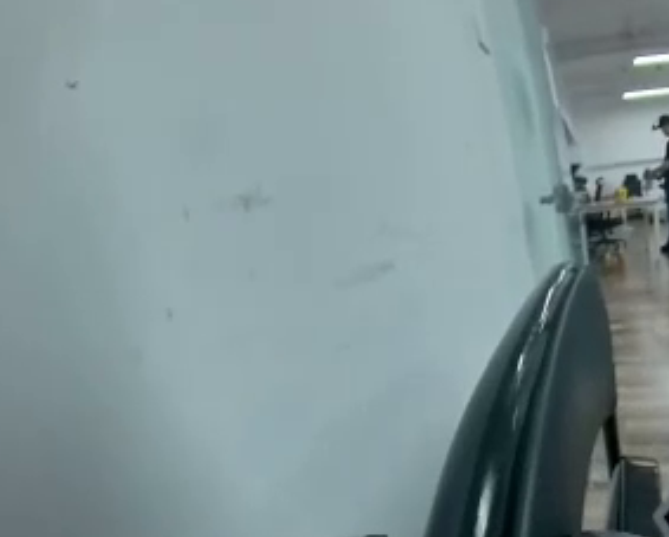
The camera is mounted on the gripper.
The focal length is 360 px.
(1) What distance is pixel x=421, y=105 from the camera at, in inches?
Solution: 19.6 in
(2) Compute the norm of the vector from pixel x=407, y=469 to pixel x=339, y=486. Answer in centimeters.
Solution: 10.6 cm
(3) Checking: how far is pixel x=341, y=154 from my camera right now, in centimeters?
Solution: 34.9 cm
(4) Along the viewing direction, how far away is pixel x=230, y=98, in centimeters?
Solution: 26.4 cm
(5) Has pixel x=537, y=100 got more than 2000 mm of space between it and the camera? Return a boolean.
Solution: false
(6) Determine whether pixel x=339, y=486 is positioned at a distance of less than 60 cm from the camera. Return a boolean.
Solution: true
